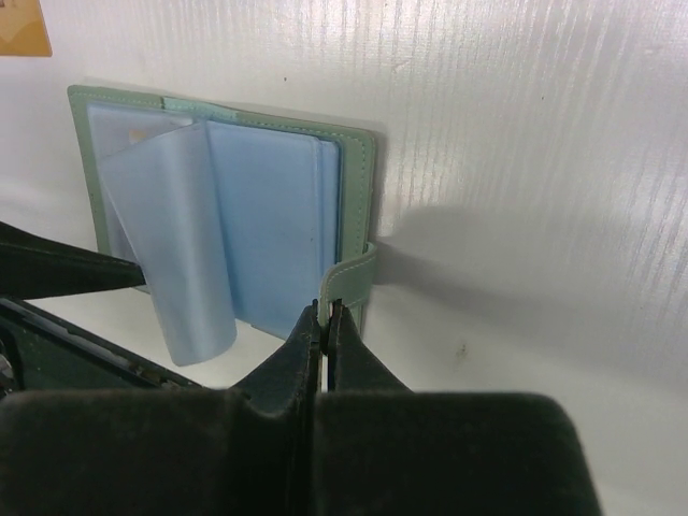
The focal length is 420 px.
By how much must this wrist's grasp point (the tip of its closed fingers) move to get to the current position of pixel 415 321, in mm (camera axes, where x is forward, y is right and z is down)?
(21, 34, 5)

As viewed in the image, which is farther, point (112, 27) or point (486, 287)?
point (112, 27)

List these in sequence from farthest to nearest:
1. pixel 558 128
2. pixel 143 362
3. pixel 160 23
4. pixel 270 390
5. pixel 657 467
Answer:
pixel 143 362
pixel 160 23
pixel 657 467
pixel 558 128
pixel 270 390

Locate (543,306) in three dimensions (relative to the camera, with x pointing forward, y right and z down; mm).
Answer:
(144, 67, 16)

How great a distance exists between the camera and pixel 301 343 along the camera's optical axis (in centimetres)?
10.6

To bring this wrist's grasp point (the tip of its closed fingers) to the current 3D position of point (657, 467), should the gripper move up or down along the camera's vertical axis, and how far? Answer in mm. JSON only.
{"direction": "down", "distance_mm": 53}

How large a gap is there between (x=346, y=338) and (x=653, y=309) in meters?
0.096

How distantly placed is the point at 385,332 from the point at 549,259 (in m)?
0.072

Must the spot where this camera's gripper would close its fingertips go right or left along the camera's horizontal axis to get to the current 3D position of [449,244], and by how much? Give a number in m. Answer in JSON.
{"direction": "right", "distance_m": 0.043}

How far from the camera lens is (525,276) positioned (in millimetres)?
143

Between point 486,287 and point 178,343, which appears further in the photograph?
point 178,343

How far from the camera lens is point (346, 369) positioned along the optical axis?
9.0 cm

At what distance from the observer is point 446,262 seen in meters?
0.154

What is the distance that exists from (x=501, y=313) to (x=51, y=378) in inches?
15.64

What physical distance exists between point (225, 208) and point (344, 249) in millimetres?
57

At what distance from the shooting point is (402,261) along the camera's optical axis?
163mm

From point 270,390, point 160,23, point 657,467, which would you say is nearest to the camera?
point 270,390

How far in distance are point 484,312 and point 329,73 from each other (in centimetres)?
10.2

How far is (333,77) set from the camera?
148mm

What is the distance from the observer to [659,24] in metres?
0.104

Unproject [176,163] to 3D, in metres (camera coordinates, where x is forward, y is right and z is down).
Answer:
(0.167, -0.068, -0.038)

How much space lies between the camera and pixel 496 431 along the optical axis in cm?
3.2

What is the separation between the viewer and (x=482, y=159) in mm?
135

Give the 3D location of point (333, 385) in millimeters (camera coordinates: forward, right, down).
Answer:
(83, -3, 25)

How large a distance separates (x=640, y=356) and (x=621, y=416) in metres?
0.026

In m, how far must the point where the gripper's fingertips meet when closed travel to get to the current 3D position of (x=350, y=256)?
0.029

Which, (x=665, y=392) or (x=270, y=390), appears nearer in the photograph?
(x=270, y=390)
